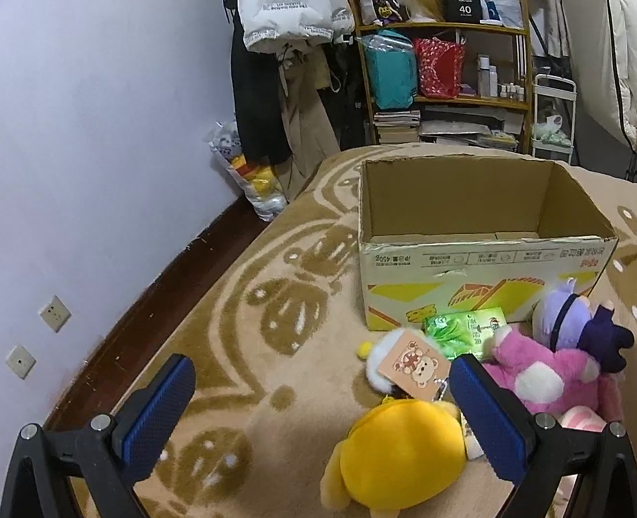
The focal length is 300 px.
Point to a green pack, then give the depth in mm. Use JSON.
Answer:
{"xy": [464, 336], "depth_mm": 223}

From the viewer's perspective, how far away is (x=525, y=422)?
0.189 feet

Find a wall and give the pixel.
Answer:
[57, 194]

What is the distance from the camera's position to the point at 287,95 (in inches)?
40.45

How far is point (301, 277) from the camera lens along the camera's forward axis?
366mm

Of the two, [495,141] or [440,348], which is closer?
[440,348]

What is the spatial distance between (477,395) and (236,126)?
1.25 meters

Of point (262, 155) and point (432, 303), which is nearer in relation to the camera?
point (432, 303)

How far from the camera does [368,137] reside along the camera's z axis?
122.4 centimetres

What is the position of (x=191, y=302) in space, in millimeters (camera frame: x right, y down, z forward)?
(-492, 166, 1090)

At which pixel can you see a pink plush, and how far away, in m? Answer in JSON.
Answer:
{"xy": [542, 380], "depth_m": 0.163}

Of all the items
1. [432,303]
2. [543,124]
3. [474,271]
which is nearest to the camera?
[474,271]

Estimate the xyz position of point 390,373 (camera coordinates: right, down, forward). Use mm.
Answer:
(51, 81, 201)

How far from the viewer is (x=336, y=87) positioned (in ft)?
3.75

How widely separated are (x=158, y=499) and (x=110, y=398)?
0.84m

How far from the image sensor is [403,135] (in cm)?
114.5

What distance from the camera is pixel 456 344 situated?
0.720 feet

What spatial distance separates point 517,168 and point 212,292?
415mm

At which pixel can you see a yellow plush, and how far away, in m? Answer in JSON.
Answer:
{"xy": [400, 459], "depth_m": 0.148}

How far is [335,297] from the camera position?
32.1 cm

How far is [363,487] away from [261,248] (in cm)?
35.1
